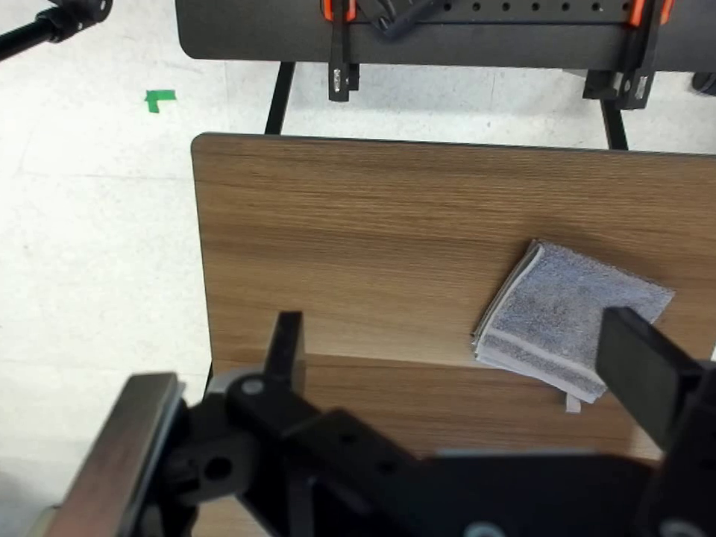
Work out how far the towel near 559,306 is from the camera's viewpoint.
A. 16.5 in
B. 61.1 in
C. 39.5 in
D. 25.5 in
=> D
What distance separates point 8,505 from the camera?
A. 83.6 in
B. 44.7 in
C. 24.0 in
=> A
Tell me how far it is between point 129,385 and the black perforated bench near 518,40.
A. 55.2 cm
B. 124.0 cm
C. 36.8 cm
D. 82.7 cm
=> A
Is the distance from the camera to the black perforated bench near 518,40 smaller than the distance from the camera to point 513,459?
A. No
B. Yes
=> A
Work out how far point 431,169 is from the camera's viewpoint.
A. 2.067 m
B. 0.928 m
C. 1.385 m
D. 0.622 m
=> D
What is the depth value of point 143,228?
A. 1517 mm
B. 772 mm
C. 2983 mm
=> A
